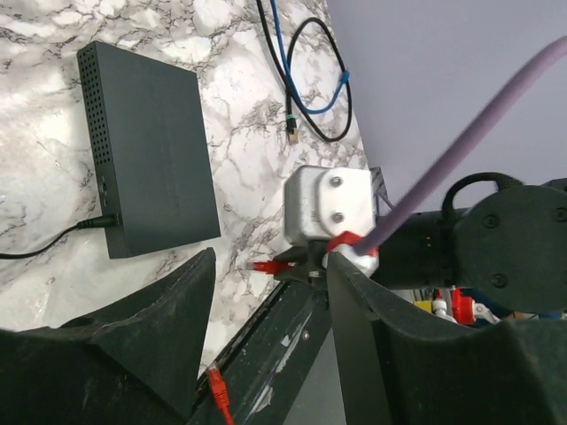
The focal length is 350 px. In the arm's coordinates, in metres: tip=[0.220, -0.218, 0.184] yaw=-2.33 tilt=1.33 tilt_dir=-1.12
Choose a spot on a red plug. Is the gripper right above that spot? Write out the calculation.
Red plug: pixel (217, 384)
Spot straight below the gripper: (74, 279)
Gap right in the image ≈ 0.145 m
Gap up in the image ≈ -0.091 m
Image right, in the arm's axes = (cos(yaw), sin(yaw)) = (cos(-2.33), sin(-2.33)) = (-0.688, -0.725)
Image up, in the arm's axes = (-sin(yaw), cos(yaw)) = (0.725, -0.688)
Move = gap right * image right + gap up * image up = 0.145 * (-0.688, -0.725) + (-0.091) * (0.725, -0.688) = (-0.166, -0.043) m
New position = tip + move = (0.220, -0.218) + (-0.166, -0.043) = (0.054, -0.261) m
Length of the move = sqrt((-0.166)^2 + (-0.043)^2) = 0.171 m
Lined up (within 0.02 m)? 0.171 >= 0.02, so no
